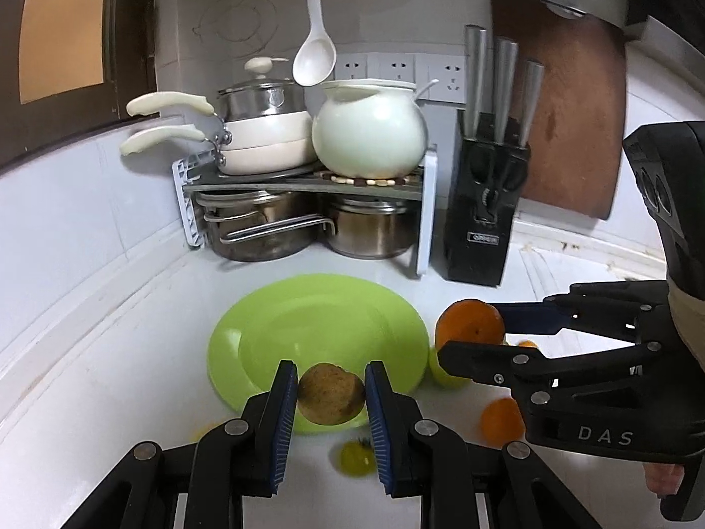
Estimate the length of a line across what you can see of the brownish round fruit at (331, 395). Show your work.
Real size: about 2.6 cm
Opposite edges: (331, 363), (331, 426)
Size in pixels = 426 - 363 = 63 px
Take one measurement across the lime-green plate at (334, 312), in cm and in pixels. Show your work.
Real size: about 22.0 cm
Opposite edges: (208, 351), (424, 326)
Size in pixels = sqrt((424 - 208)^2 + (351 - 326)^2) = 217 px
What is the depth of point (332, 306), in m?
0.363
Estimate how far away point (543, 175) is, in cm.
40.8
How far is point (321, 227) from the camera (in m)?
0.543
